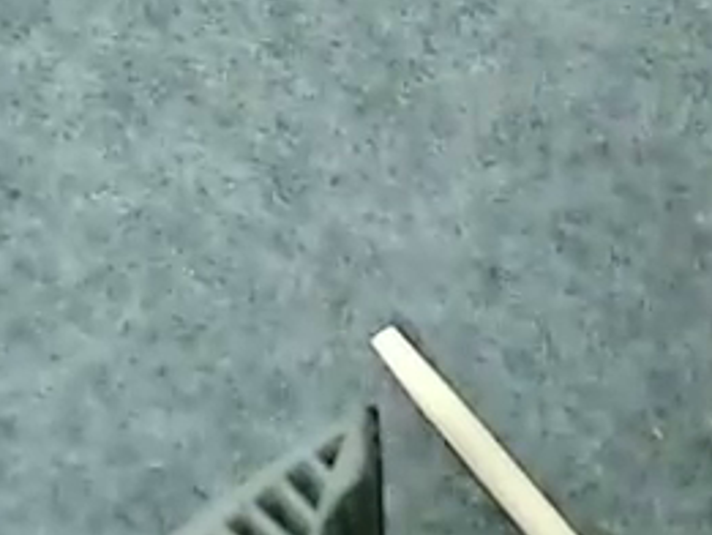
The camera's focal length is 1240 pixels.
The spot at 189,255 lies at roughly 0.180m from the camera.
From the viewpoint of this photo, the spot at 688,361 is 0.195m away.
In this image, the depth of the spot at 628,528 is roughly 0.184m.
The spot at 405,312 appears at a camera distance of 0.185m.
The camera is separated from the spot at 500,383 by 0.186m.
